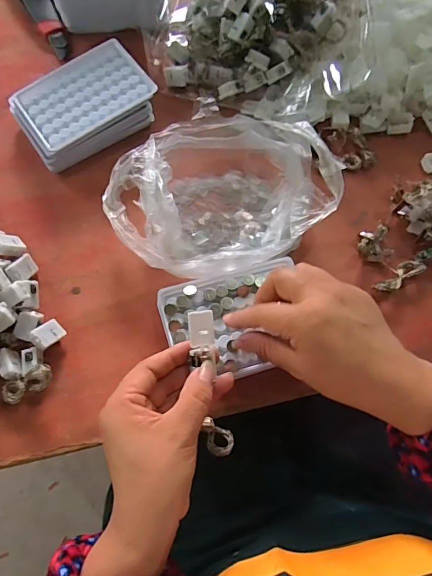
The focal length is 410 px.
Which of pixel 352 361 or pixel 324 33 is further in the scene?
pixel 324 33

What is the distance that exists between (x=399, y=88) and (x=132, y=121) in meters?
0.292

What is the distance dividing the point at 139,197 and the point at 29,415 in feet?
0.738

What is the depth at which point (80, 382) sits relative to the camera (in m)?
0.363

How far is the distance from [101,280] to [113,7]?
0.333 metres

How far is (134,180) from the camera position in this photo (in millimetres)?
387

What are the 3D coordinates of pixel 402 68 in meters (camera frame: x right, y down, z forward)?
(0.196, -0.230, 0.457)

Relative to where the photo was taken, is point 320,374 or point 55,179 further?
point 55,179

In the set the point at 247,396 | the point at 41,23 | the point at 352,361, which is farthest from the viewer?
the point at 41,23

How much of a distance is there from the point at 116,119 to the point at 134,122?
2.6cm

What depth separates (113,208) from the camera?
0.396 meters

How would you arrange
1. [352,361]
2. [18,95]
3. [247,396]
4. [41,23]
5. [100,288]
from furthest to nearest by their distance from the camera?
[41,23], [18,95], [100,288], [247,396], [352,361]

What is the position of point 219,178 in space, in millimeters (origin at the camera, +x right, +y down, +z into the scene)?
(4, -117, 453)

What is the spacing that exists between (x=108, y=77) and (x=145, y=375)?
33.5 cm

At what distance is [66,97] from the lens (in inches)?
17.48

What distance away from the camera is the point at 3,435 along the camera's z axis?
0.345 meters

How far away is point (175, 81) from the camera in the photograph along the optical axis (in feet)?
1.609

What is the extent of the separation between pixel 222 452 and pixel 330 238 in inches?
9.32

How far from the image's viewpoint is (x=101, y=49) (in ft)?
1.532

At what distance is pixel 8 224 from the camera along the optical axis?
42.4 cm

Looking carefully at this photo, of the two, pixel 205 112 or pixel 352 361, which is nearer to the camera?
pixel 352 361

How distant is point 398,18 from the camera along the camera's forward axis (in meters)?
0.461

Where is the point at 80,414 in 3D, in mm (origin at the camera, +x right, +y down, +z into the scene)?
(-119, 111, 350)
